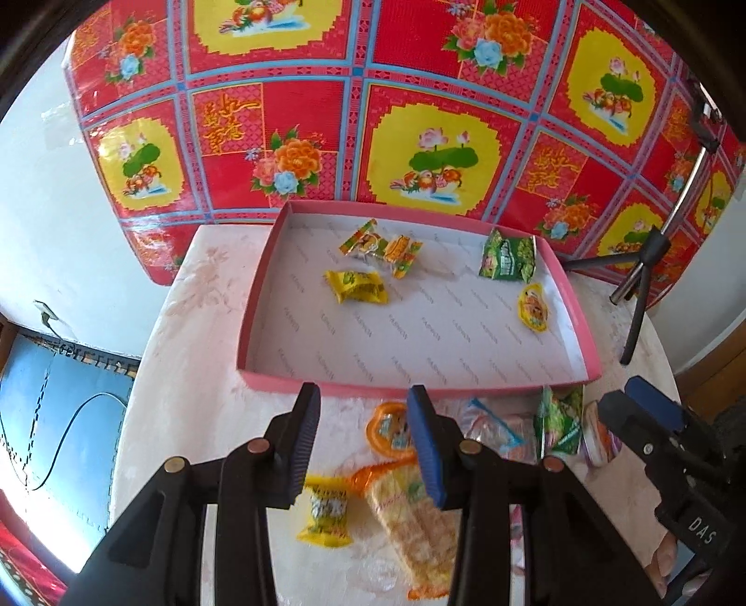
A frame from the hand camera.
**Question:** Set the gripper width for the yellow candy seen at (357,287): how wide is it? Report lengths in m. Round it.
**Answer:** Around 0.02 metres, I'd say.

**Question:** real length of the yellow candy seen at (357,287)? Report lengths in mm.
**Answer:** 44 millimetres or so.

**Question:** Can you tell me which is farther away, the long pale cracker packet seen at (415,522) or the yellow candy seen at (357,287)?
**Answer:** My answer is the yellow candy.

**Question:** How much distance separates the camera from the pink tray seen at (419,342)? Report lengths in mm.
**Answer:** I'd say 210 millimetres.

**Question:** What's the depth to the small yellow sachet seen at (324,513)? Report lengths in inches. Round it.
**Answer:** Looks like 5 inches.

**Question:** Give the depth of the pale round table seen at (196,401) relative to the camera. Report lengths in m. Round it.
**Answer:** Its depth is about 0.16 metres.

